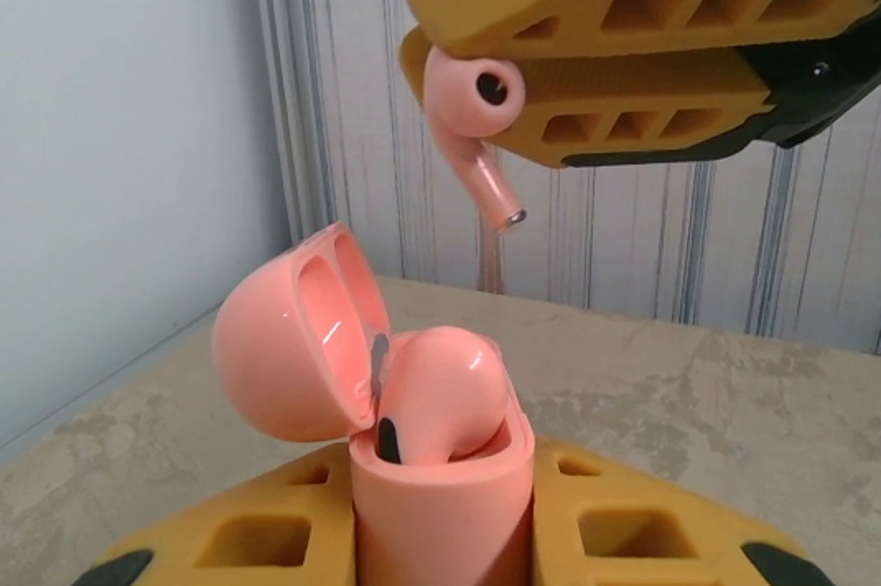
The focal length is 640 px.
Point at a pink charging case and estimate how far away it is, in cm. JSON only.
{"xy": [443, 529], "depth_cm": 6.6}
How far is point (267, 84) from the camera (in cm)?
84.0
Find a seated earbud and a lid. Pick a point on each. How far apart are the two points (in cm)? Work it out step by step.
Seated earbud: at (447, 389), depth ≈ 7.3 cm
Lid: at (303, 328), depth ≈ 6.8 cm
Difference across the image ≈ 1.7 cm
Depth difference = 7.3 − 6.8 = 0.5 cm
Straight-line distance = √(difference across the image² + depth difference²) = √(1.7² + 0.5²) = 1.8 cm
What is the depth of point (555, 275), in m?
0.74
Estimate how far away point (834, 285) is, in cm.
62.0
